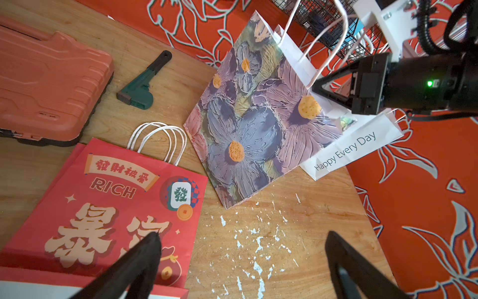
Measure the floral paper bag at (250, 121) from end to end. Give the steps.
True size ≈ 21.0 cm
Endpoints: (216, 73), (286, 173)
Apparent size = √((286 − 216)² + (173 − 73)²) = 122 px
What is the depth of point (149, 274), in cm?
9.0
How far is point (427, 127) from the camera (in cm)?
63.0
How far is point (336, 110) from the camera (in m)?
0.269
